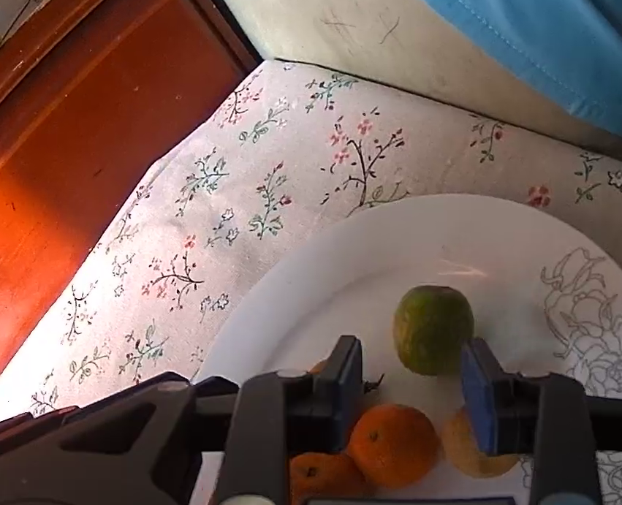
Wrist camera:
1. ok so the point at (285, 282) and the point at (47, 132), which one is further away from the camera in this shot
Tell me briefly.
Looks like the point at (47, 132).
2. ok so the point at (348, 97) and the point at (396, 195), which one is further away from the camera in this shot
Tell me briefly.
Looks like the point at (348, 97).
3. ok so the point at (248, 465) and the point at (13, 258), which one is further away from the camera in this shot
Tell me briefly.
Looks like the point at (13, 258).
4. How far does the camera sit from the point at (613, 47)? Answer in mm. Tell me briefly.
It's 172 millimetres away.
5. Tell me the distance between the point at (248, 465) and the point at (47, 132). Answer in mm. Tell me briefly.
Roughly 372 millimetres.
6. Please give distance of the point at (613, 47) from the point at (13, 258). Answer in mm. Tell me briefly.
I get 424 millimetres.
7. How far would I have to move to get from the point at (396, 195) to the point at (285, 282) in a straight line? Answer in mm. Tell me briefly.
68 millimetres
